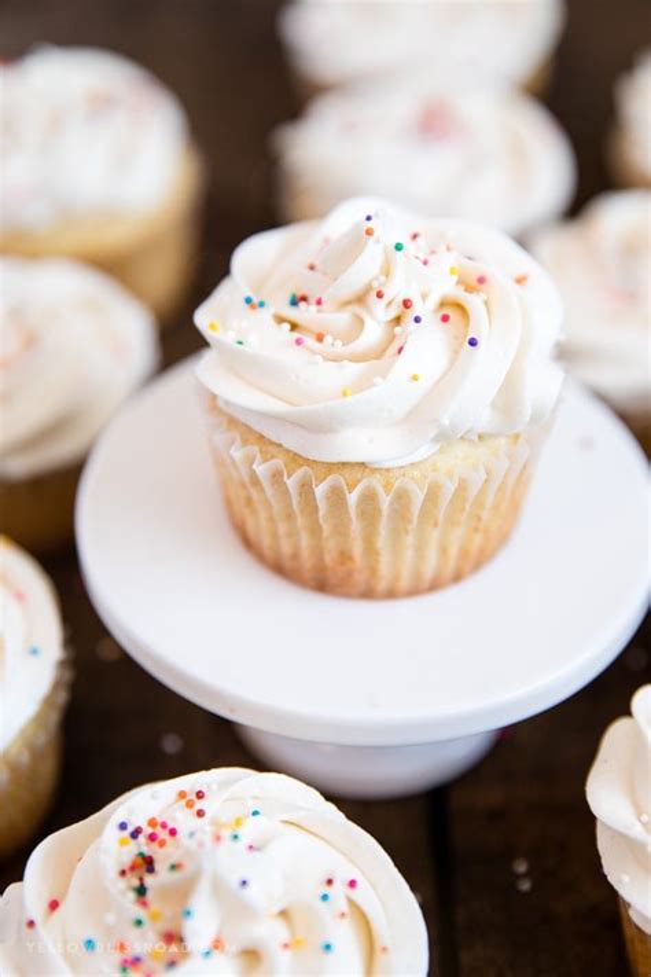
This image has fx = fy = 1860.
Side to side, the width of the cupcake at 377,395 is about eighty-two millimetres.
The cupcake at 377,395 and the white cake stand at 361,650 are fifty-nine millimetres apart.
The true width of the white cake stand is one hundred twenty-three millimetres.
